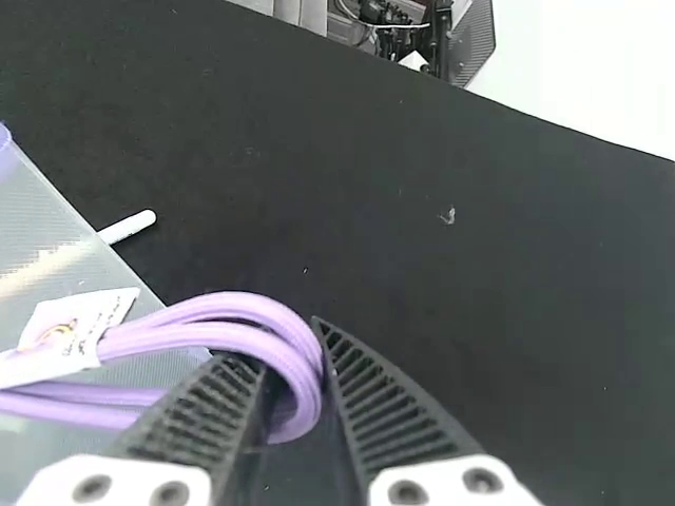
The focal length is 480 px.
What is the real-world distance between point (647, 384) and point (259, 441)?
0.446 metres

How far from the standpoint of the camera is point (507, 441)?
1.201 feet

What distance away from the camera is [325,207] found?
1.343 ft

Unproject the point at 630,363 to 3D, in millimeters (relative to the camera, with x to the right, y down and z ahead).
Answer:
(270, 104, 432)

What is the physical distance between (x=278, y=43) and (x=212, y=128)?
4.96 inches

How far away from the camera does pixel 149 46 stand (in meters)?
0.429

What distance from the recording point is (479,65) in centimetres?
117.8

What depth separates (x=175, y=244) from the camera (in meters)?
0.360

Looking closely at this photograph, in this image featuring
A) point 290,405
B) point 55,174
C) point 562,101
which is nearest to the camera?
point 290,405

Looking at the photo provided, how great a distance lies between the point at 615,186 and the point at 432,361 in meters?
0.319

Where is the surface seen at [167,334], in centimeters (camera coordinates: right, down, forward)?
(-4.1, 2.2, 12.0)

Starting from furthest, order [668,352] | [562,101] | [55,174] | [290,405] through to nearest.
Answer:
[562,101] > [668,352] > [55,174] > [290,405]

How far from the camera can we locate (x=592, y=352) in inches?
16.72

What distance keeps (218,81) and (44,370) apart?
360mm

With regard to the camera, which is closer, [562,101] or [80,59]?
[80,59]

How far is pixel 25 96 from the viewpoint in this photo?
37.7 cm

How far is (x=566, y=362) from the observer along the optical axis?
1.352 ft

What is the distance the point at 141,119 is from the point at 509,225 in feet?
1.133

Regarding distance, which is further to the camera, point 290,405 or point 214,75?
point 214,75

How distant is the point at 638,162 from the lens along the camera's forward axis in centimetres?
55.7

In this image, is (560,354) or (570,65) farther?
(570,65)

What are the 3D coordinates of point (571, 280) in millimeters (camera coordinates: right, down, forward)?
(227, 31, 453)

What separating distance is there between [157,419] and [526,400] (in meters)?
0.361
